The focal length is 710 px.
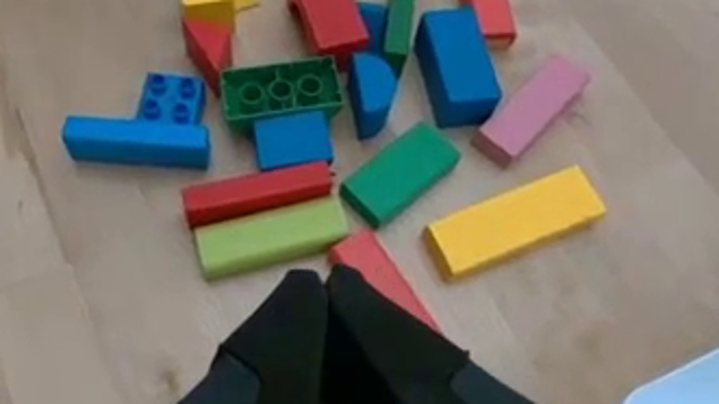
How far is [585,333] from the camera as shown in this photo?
1.202 feet

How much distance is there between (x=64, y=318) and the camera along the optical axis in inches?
13.12

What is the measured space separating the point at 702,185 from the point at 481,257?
0.140 metres

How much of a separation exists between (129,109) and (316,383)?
1.140 ft

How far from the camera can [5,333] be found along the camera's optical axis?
32.7cm

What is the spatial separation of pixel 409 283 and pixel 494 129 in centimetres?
10.1

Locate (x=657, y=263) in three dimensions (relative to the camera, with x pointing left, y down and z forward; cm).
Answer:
(-15.1, 3.1, 38.7)

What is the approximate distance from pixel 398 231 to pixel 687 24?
0.232 m

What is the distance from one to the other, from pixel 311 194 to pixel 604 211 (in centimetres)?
15.0

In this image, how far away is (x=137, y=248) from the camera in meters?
0.352

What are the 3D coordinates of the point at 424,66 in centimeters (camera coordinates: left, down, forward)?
(-3.5, -7.7, 40.5)

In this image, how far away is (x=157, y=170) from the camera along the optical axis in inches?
14.61

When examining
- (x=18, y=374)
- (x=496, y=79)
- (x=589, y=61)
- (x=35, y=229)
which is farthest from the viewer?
(x=589, y=61)

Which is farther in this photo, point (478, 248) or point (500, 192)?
point (500, 192)

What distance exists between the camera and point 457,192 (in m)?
0.388

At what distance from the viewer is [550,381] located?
0.354 m

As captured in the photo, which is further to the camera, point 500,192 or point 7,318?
point 500,192

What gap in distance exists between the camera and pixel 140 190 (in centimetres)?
36.6

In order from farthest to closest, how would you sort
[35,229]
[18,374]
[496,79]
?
[496,79]
[35,229]
[18,374]

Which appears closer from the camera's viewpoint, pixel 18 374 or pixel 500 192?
pixel 18 374

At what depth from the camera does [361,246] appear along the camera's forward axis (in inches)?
13.90

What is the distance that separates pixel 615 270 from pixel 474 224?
7.8 centimetres

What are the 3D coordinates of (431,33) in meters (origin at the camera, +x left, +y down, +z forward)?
(-0.038, -0.093, 0.394)
